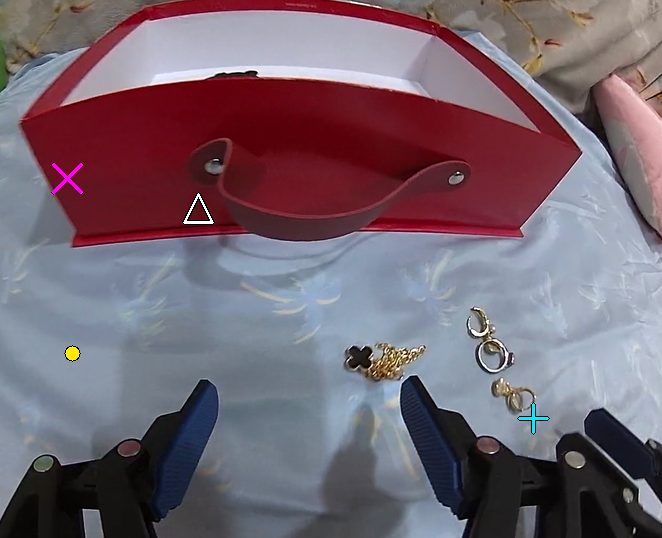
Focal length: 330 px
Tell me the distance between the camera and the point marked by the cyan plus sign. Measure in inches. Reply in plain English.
It's about 5.9 in away.
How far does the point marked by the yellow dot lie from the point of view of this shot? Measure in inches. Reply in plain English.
That's 4.8 in.
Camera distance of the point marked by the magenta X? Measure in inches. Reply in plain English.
About 4.7 in from the camera.
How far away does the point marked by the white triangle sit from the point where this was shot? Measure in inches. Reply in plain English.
The depth is 6.4 in.
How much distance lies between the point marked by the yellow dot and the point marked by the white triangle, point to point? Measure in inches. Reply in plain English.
4.1 in
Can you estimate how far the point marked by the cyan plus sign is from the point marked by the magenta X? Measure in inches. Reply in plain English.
11.3 in or so.
